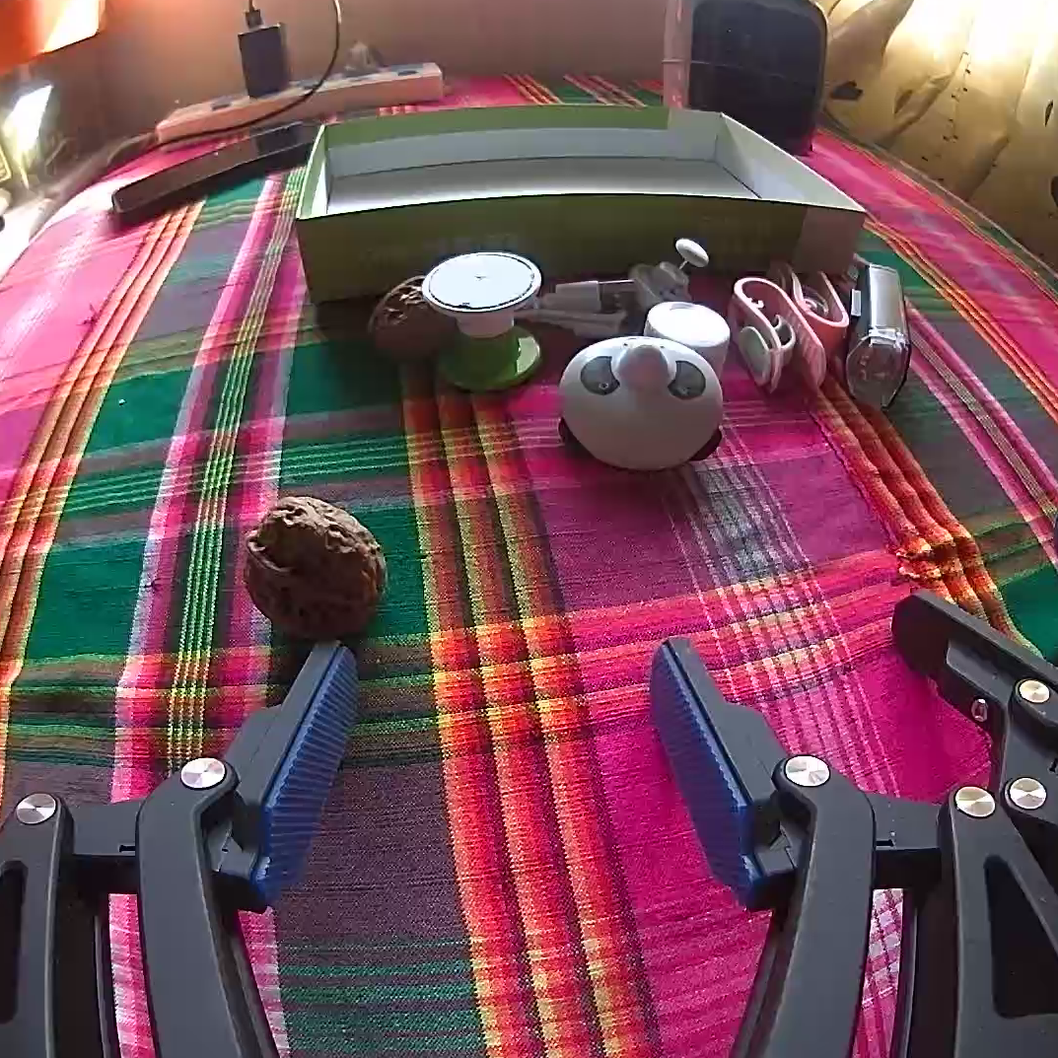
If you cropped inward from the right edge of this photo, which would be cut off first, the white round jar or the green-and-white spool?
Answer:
the white round jar
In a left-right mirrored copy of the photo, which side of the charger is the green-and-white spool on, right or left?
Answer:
left
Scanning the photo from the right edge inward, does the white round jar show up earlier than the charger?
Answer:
yes
